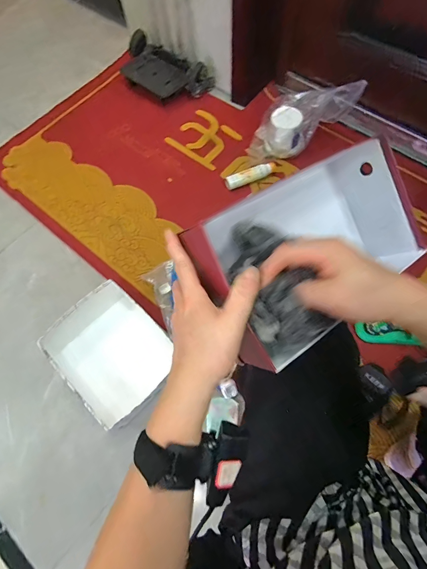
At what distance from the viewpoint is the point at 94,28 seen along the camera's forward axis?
4.921ft

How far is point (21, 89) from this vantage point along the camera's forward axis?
1.388m

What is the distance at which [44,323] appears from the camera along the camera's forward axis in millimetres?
973

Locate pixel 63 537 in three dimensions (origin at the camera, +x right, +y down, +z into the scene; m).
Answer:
(-0.350, 0.590, 0.731)

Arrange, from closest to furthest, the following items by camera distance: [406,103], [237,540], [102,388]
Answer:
[237,540]
[102,388]
[406,103]

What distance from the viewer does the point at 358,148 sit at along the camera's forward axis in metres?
0.427

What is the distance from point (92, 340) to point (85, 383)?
113 millimetres

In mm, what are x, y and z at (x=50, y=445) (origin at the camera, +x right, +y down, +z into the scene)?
(-412, 408, 797)

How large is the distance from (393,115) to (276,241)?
116.0 centimetres

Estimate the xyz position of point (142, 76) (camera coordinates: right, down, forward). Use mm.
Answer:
(-284, -828, 1269)

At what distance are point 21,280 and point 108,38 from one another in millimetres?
1173

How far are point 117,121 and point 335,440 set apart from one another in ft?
4.291

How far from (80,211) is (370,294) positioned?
3.465ft

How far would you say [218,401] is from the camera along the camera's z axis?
0.815 metres

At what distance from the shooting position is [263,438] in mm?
432

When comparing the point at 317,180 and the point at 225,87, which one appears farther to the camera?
the point at 225,87

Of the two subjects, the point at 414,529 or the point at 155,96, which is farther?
the point at 155,96

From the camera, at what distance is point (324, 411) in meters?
0.459

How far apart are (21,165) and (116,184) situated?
37.3 cm

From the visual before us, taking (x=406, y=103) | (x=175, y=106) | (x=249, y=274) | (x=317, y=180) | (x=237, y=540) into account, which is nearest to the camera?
(x=249, y=274)

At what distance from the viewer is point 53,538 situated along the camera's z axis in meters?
0.731

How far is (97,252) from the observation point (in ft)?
3.376

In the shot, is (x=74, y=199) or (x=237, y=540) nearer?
(x=237, y=540)
